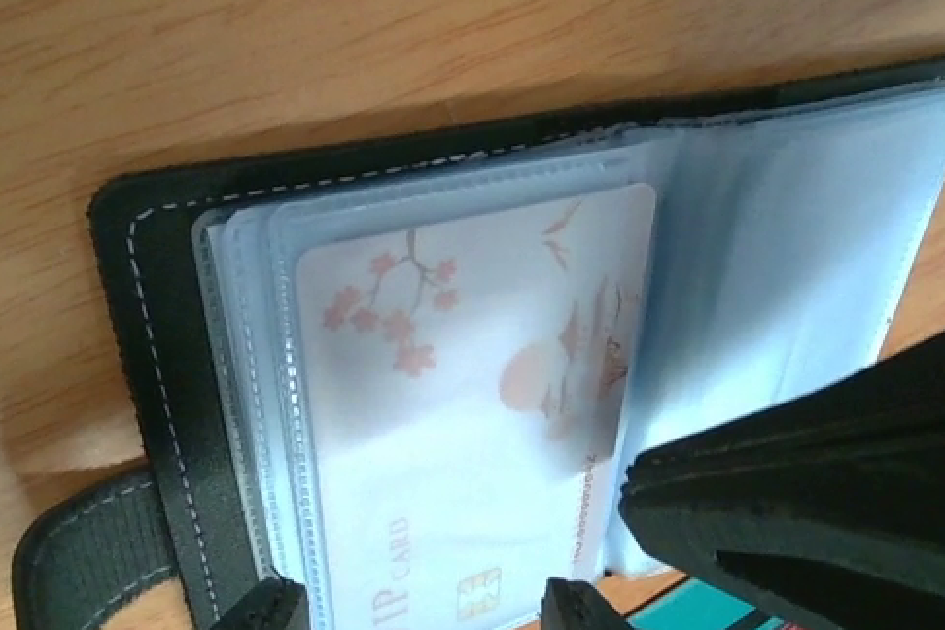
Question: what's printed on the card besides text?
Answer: It has reddish-pink blossoms on a branch, a round sun and some birds.

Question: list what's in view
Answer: dark card holder, clear sleeves, printed card, wooden surface, black gripper parts, teal item at the bottom edge

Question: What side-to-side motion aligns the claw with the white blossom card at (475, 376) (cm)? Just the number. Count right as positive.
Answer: 0.7

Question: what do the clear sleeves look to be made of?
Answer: They look like clear, flexible plastic.

